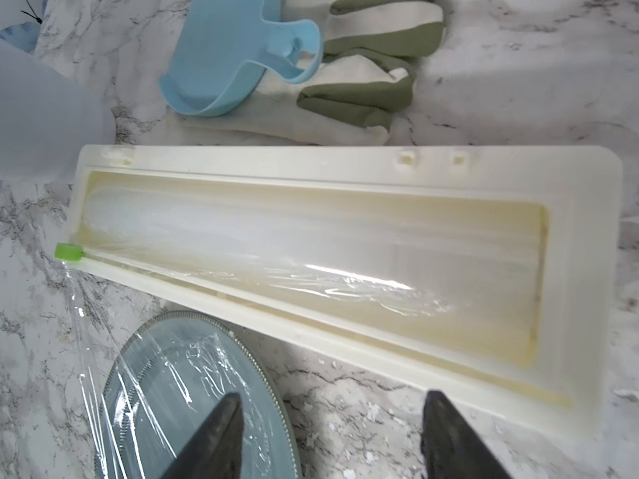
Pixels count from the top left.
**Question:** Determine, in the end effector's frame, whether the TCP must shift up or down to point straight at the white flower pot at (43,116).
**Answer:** Up.

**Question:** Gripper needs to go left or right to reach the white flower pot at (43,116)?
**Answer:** Left.

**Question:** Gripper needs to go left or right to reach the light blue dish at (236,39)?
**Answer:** Left.

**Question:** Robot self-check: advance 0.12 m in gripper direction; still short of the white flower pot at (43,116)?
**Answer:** Yes.

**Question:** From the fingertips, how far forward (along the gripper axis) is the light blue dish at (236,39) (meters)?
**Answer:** Roughly 0.266 m.

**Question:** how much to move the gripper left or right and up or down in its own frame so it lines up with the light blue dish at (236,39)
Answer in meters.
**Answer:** 0.079 m left, 0.091 m up.

